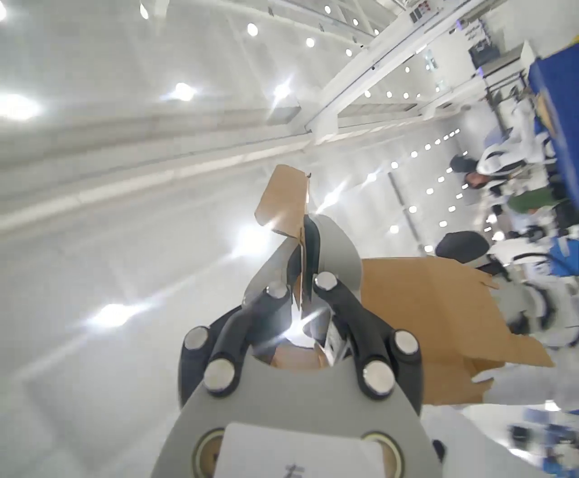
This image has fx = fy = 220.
Measured from the camera, pixel <92, 130> is 9.1 feet away.
In terms of distance to the camera, between pixel <300, 144> and pixel <118, 443> the larger belongs to pixel <300, 144>.
Pixel <342, 184> sits deeper in the scene than pixel <88, 391>, by 8.4 feet.
The distance from the camera to pixel <313, 105> is 16.5 feet.
Measured from the camera, pixel <356, 78> is 15.8 feet away.
